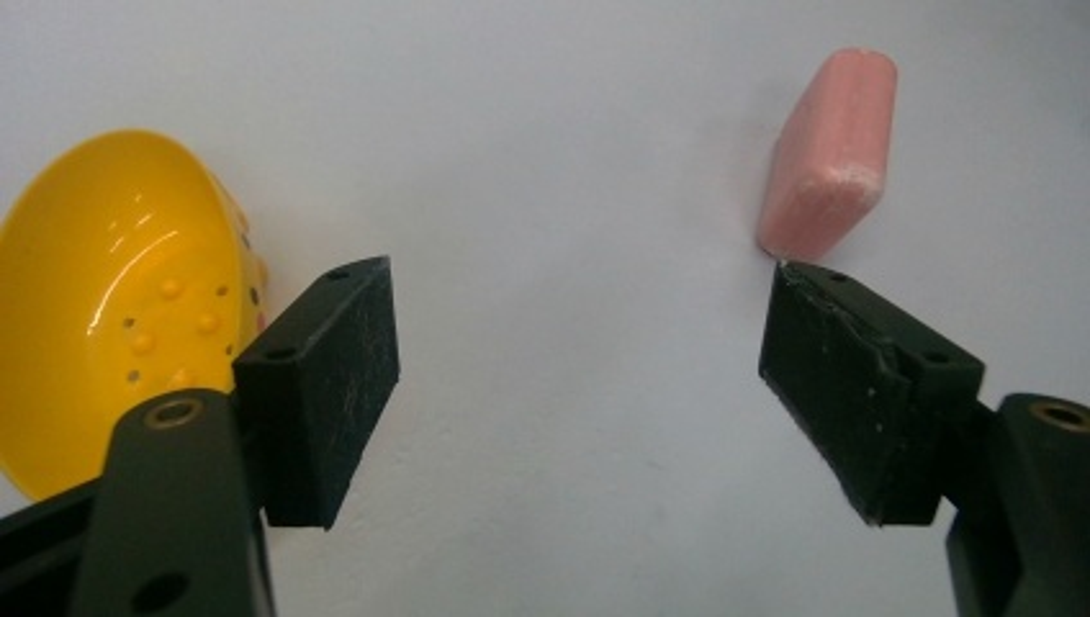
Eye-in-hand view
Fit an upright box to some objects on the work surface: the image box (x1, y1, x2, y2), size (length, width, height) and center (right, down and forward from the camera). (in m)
- pink block: [758, 49, 897, 262], [0.076, 0.033, 0.054], [0.113, -0.061, 0.233] m

